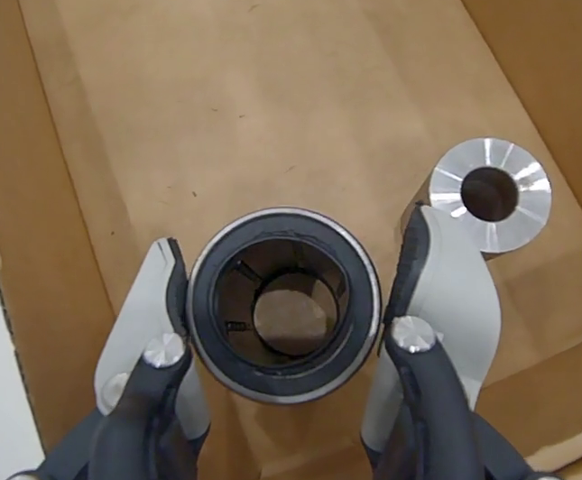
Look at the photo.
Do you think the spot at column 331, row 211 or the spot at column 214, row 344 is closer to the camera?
The spot at column 214, row 344.
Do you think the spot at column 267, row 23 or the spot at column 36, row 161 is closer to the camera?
The spot at column 36, row 161.
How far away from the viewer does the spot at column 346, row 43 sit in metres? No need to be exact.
Approximately 0.20 metres.
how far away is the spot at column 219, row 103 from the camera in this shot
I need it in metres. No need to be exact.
Approximately 0.20 metres.
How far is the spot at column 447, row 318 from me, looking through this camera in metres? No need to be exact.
Approximately 0.09 metres.
